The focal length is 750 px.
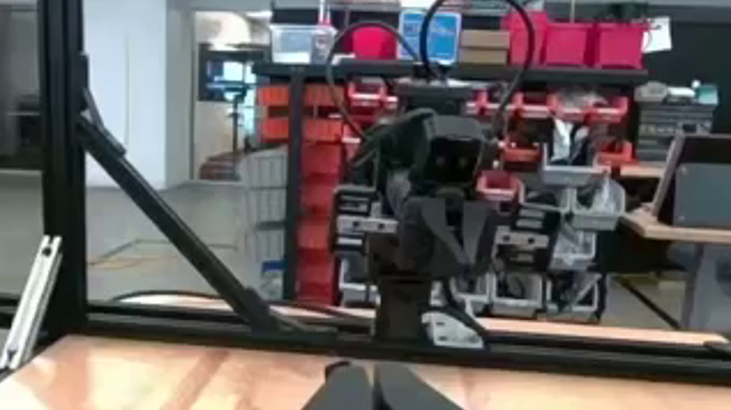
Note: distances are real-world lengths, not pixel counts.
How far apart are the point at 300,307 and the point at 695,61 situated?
4417 millimetres

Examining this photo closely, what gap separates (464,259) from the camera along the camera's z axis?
0.564 metres

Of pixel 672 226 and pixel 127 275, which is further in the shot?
pixel 127 275

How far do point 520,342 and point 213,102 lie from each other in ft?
15.291

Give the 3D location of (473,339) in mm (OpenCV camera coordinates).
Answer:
(110, 140, 777)

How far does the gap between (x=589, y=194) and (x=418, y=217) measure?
1804 mm

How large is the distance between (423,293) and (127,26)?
15.995 ft

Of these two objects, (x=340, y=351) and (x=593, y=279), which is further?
(x=593, y=279)

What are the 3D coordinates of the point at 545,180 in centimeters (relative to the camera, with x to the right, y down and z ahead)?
(51.7, -6.6, 225.2)

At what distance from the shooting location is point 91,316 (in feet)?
2.577

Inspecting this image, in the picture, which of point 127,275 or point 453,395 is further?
point 127,275

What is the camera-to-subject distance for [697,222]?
2.277 m

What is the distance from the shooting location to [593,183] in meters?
2.258

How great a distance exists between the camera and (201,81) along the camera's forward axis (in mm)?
5206

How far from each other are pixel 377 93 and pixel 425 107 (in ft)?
6.095

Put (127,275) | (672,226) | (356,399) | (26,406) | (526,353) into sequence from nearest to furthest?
(356,399), (26,406), (526,353), (672,226), (127,275)

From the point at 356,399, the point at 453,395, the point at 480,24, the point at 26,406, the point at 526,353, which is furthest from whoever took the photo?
the point at 480,24

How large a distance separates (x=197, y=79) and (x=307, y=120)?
2756 mm

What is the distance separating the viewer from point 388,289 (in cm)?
76.3

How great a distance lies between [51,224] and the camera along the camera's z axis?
75.6 centimetres

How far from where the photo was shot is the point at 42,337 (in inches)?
29.43

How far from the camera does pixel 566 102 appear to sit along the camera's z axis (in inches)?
89.55

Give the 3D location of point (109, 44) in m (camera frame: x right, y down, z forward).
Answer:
(-1.786, -1.112, 5.134)
